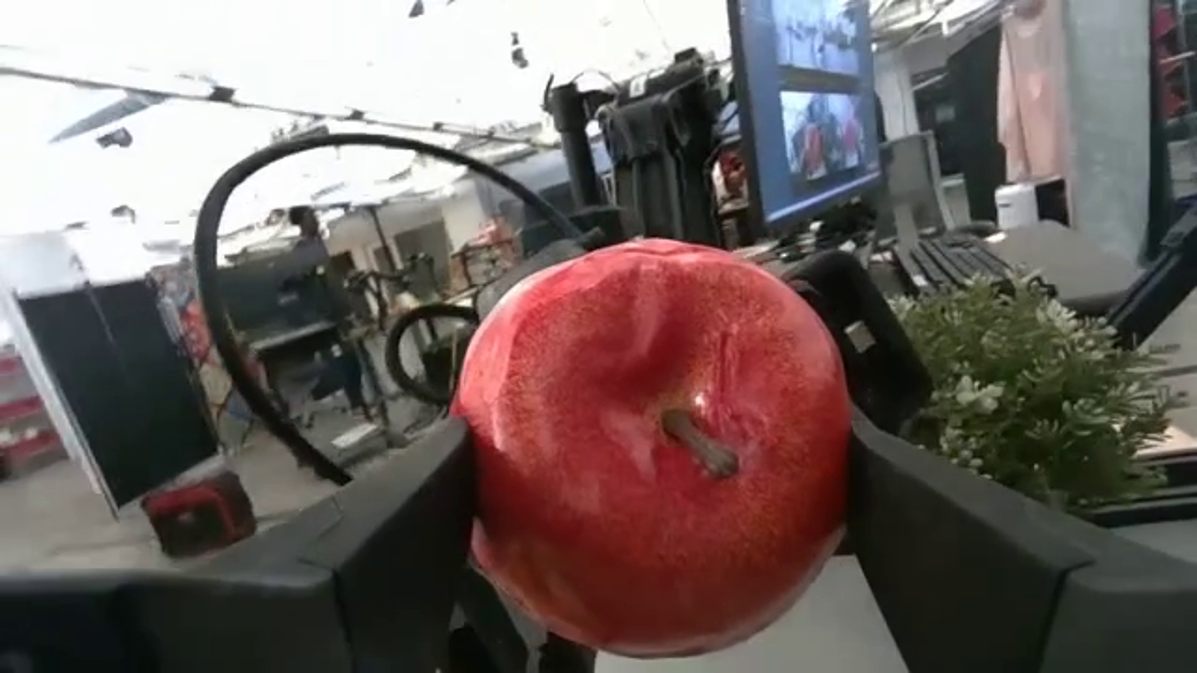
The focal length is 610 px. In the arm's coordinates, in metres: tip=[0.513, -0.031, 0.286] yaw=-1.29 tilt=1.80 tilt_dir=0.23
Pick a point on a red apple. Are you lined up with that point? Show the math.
Red apple: pixel (649, 402)
Spot straight below the gripper: (659, 447)
Error right in the image ≈ -0.001 m
Error up in the image ≈ -0.013 m (measured parallel to the ground, though from here the point appears above the landing spot)
Image right, in the arm's axes = (cos(yaw), sin(yaw)) = (cos(-1.29), sin(-1.29)) = (0.277, -0.961)
Image up, in the arm's axes = (-sin(yaw), cos(yaw)) = (0.961, 0.277)
Move = error right * image right + error up * image up = -0.001 * (0.277, -0.961) + (-0.013) * (0.961, 0.277) = (-0.013, -0.003) m
Goal = tip + move = (0.513, -0.031) + (-0.013, -0.003) = (0.500, -0.034) m
Length of the move = sqrt((-0.013)^2 + (-0.003)^2) = 0.013 m
Lined up (within 0.02 m)? 0.013 < 0.02, so yes
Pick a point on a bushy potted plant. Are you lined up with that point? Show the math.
Bushy potted plant: pixel (1040, 417)
Spot straight below the gripper: (659, 447)
Error right in the image ≈ 0.200 m
Error up in the image ≈ 0.202 m
Image right, in the arm's axes = (cos(yaw), sin(yaw)) = (cos(-1.29), sin(-1.29)) = (0.277, -0.961)
Image up, in the arm's axes = (-sin(yaw), cos(yaw)) = (0.961, 0.277)
Move = error right * image right + error up * image up = 0.200 * (0.277, -0.961) + 0.202 * (0.961, 0.277) = (0.250, -0.136) m
Goal = tip + move = (0.513, -0.031) + (0.250, -0.136) = (0.763, -0.167) m
Length of the move = sqrt(0.250^2 + (-0.136)^2) = 0.285 m
Lined up (within 0.02 m)? 0.285 >= 0.02, so no
